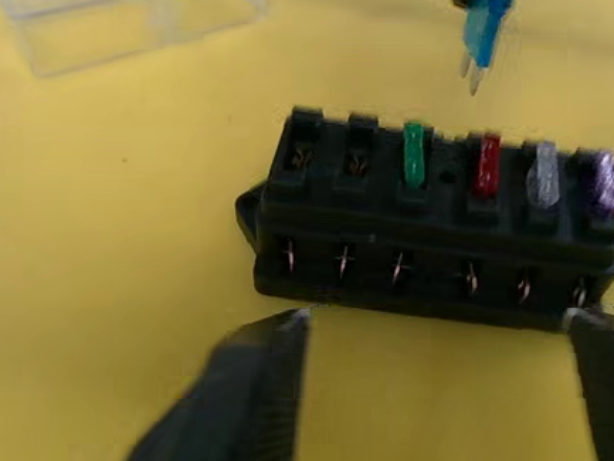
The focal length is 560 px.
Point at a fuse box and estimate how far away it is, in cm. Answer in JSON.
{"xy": [436, 236], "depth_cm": 13.6}
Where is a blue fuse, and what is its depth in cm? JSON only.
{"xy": [485, 9], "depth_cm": 11.1}
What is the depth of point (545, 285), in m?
0.14
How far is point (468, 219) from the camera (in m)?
0.14
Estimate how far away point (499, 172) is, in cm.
14.7
